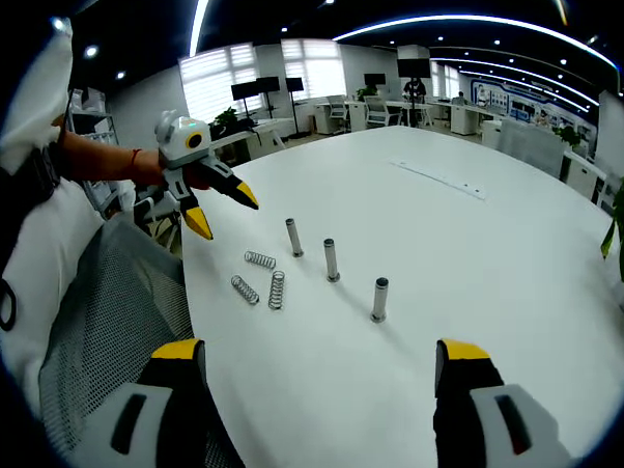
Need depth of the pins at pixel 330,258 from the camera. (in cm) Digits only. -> 25.0
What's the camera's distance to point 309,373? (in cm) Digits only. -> 17.9
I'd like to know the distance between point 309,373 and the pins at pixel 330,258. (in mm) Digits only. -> 128
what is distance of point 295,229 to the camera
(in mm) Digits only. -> 297
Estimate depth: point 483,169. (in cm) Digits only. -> 50.6
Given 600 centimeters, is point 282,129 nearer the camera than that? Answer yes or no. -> Yes
